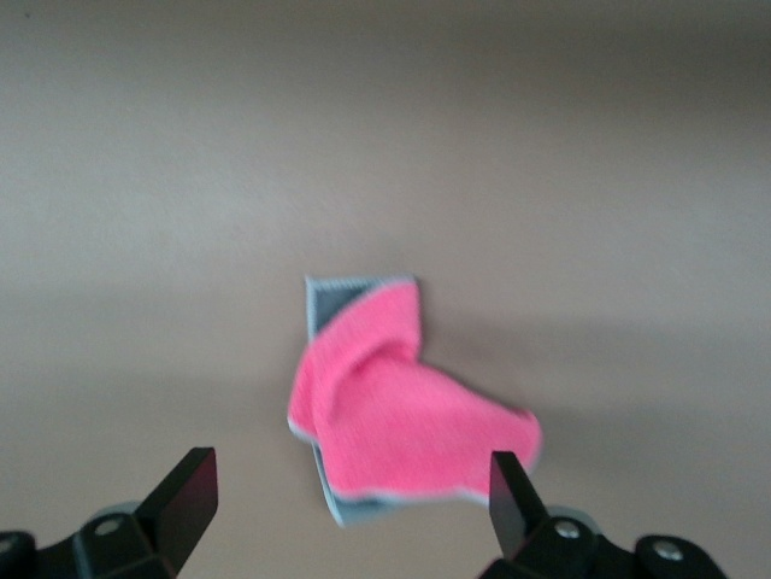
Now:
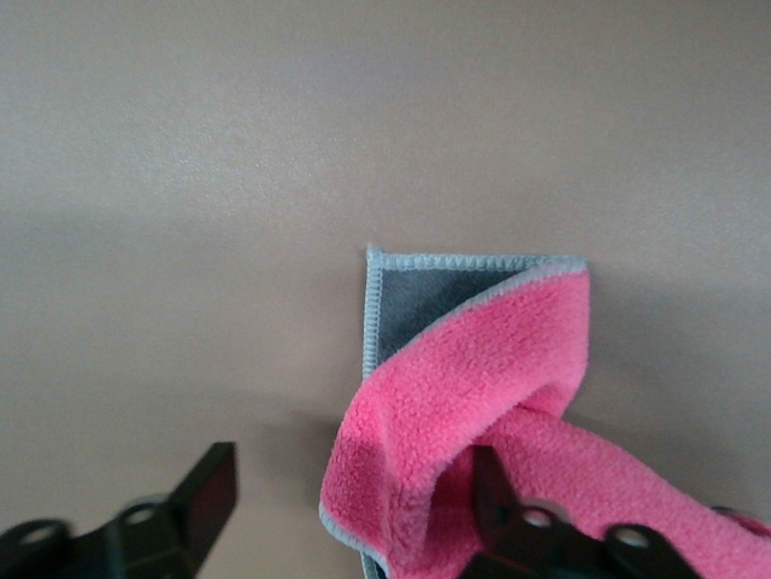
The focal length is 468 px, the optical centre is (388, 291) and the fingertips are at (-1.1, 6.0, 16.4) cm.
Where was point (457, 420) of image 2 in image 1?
[345, 356]
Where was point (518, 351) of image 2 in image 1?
[375, 323]
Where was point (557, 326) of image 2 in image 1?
[395, 310]
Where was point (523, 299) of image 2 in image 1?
[378, 298]
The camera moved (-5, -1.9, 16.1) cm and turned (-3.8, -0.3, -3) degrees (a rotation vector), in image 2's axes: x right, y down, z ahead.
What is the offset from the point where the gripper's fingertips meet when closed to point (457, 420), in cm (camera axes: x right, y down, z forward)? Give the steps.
In image 1: (345, 356)
Lens distortion: small
With the camera's turn undone = (345, 356) rotated by (3.8, 0.3, 3) degrees = (345, 322)
Parallax in x = 345 − 457 = -112 px
Pixels from centre = 345 − 388 = -43 px
Depth = (focal length × move right − pixels from centre × move ahead) ÷ parallax = (468 × (-5) − (-43) × 16.1) ÷ (-112) = (-2340 − (-692.3)) ÷ (-112) = -1647.7 ÷ (-112) = 14.7 cm
Right of the camera = (x − centre x) × depth ÷ focal length = (457 − 388) × 14.7 ÷ 468 = 2.2 cm
Down from the camera = (y − centre y) × depth ÷ focal length = (420 − 291) × 14.7 ÷ 468 = 4.1 cm
From the fingertips = (right, down, depth) − fingertips = (2.2, 4.1, 14.7) − (-1.1, 6.0, 16.4) = (3.3, -1.9, -1.7) cm
Would closing now pinch that exact spot? no
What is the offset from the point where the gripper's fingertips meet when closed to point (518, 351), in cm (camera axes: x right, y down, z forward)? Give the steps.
In image 1: (375, 323)
Lens distortion: small
With the camera's turn undone = (375, 323) rotated by (3.8, 0.3, 3) degrees = (377, 291)
Parallax in x = 377 − 518 = -141 px
Pixels from centre = 377 − 388 = -11 px
Depth = (focal length × move right − pixels from centre × move ahead) ÷ parallax = (468 × (-5) − (-11) × 16.1) ÷ (-141) = (-2340 − (-177.1)) ÷ (-141) = -2162.9 ÷ (-141) = 15.3 cm
Right of the camera = (x − centre x) × depth ÷ focal length = (518 − 388) × 15.3 ÷ 468 = 4.2 cm
Down from the camera = (y − centre y) × depth ÷ focal length = (351 − 291) × 15.3 ÷ 468 = 2.0 cm
From the fingertips = (right, down, depth) − fingertips = (4.2, 2.0, 15.3) − (-1.1, 6.0, 16.4) = (5.3, -4.0, -1.1) cm
Would closing now pinch that exact spot? no
